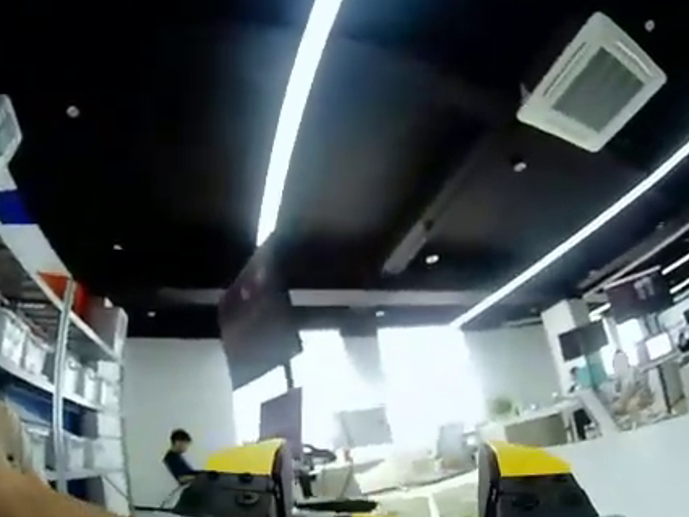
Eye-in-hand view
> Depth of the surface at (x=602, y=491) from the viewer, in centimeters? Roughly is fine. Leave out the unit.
29
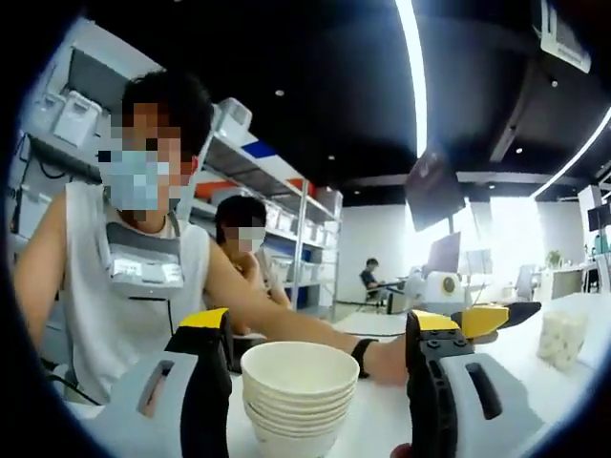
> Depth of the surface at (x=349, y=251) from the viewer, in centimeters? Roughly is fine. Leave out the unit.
507
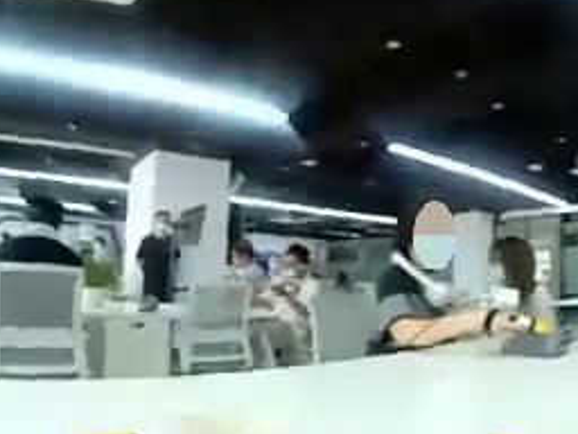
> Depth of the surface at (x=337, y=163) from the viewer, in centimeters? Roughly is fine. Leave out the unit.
578
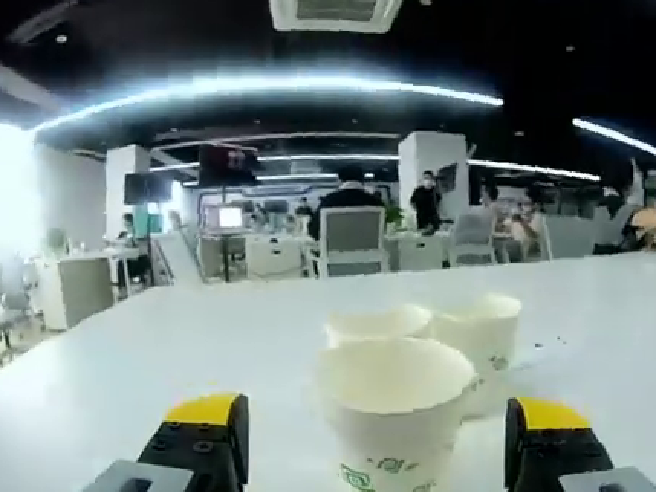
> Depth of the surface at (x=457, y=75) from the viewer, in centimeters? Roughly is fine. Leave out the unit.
259
